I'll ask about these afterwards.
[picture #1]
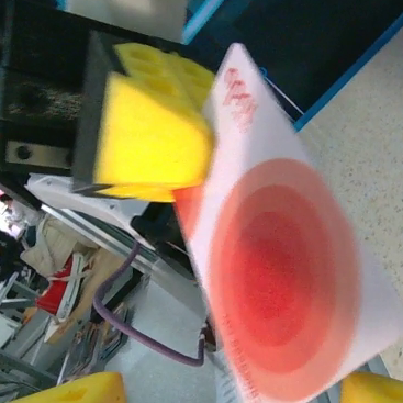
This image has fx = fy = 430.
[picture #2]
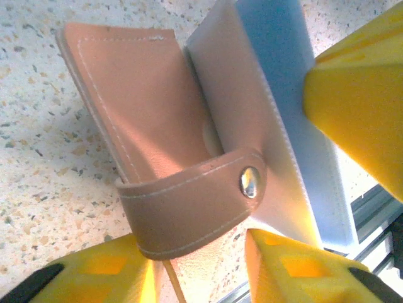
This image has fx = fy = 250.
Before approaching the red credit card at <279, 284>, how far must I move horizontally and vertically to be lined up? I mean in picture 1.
right by 10 mm; up by 21 mm
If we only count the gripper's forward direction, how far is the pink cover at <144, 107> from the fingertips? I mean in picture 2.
around 8 mm
